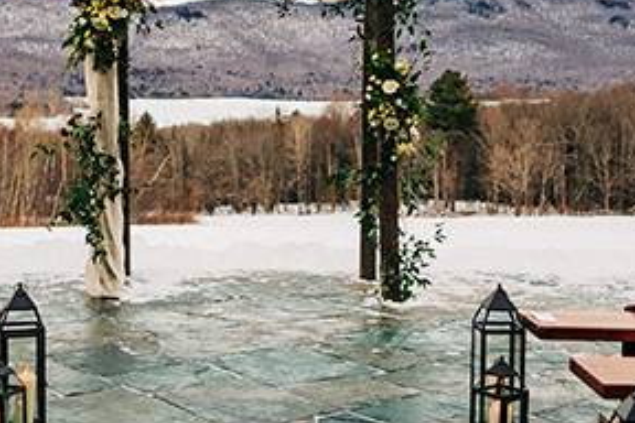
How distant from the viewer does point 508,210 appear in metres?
21.4

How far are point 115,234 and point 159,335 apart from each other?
138 centimetres

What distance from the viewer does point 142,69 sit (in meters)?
76.0

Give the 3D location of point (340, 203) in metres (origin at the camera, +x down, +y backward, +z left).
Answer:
(-0.16, -20.44, -0.44)

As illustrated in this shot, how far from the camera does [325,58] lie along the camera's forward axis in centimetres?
7807

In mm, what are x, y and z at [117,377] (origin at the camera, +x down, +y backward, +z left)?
(747, -4762, 899)

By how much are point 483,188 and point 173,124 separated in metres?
6.85

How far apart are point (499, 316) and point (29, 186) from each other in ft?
40.0

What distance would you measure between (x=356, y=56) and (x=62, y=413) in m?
3.71

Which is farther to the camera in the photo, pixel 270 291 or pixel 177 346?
pixel 270 291

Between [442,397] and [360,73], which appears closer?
[442,397]

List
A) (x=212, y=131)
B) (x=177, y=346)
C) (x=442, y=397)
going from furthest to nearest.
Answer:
(x=212, y=131), (x=177, y=346), (x=442, y=397)

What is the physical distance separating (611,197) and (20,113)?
39.5 feet

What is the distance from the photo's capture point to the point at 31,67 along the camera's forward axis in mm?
75626

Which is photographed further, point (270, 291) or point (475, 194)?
point (475, 194)

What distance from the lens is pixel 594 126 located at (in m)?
21.7

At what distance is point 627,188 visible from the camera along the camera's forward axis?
71.9 feet

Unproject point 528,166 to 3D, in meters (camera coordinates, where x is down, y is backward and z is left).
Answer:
(-0.91, -21.35, -4.21)

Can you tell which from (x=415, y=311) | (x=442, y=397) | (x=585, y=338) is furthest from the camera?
(x=415, y=311)

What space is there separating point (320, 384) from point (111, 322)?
1.84m

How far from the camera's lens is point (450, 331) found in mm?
5918

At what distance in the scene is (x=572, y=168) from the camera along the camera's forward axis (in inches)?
876

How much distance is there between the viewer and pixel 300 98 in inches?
2756
